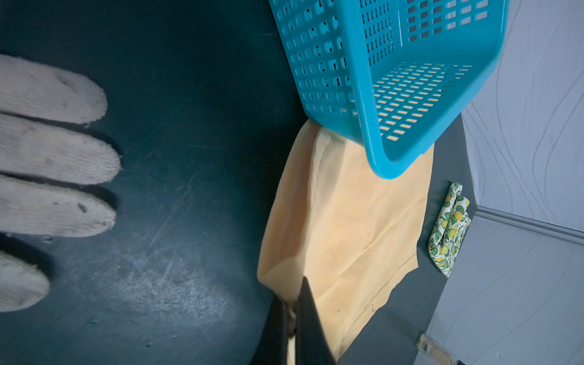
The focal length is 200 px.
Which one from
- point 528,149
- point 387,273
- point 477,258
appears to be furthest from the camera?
point 477,258

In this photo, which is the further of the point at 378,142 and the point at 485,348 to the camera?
the point at 485,348

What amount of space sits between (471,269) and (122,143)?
3.190ft

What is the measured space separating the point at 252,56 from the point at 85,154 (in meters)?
0.139

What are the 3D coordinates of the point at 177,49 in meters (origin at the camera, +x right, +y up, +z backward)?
(-0.081, 0.087, -0.148)

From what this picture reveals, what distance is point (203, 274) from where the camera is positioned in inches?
7.50

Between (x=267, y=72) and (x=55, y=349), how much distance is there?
25.1 centimetres

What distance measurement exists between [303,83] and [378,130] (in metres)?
0.095

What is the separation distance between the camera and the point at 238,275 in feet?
0.698

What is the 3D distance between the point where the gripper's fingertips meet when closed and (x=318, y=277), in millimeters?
201

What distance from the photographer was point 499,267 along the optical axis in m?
0.655

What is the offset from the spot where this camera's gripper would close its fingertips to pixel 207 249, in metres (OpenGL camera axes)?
(-0.075, -0.012, -0.095)

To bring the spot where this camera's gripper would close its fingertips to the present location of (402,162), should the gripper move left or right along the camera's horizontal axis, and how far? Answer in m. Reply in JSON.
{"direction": "right", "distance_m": 0.086}

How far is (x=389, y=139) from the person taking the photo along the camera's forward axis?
0.174 m

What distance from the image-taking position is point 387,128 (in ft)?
0.617

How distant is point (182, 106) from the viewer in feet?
0.515

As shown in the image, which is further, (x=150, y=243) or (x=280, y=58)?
(x=280, y=58)

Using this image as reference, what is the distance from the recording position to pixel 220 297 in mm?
205

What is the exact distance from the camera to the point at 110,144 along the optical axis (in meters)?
0.137

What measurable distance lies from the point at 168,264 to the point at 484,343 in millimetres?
886

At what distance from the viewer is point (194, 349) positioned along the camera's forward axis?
199mm

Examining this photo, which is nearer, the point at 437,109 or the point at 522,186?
the point at 437,109

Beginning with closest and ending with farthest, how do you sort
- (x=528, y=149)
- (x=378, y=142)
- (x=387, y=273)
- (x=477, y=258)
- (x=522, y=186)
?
(x=378, y=142), (x=387, y=273), (x=528, y=149), (x=522, y=186), (x=477, y=258)

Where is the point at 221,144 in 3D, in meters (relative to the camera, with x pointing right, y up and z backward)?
(-0.059, 0.027, -0.179)

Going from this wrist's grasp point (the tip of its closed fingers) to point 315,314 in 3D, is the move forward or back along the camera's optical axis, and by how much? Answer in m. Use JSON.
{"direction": "back", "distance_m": 0.022}

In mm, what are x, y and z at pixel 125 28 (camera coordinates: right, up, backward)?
(-105, 89, -131)

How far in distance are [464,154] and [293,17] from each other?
61.5 cm
